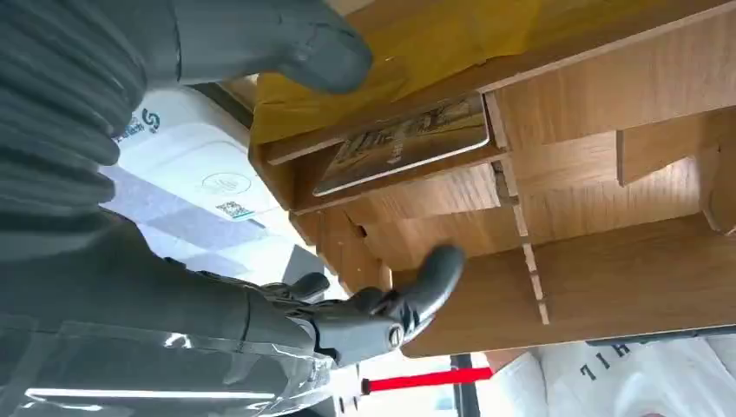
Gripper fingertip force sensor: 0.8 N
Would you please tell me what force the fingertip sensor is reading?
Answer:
0.8 N
Which has the larger distance to the camera, the wooden divider tray at (607, 113) or the thin printed card at (404, 144)? Format: JSON
Answer:
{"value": "wooden divider tray"}
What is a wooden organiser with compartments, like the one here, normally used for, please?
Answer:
Storing and sorting small items
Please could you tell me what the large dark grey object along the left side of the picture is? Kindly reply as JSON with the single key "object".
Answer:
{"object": "robotic hand"}
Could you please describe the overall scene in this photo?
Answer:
A dark grey robotic hand reaches in from the left towards a wooden organiser split into compartments, one of which holds a thin printed card. Yellowish tape covers part of the wood near the top. Behind it are a white surface with a QR code on the left, a red strip at the bottom and white material with dark lettering at the lower right.
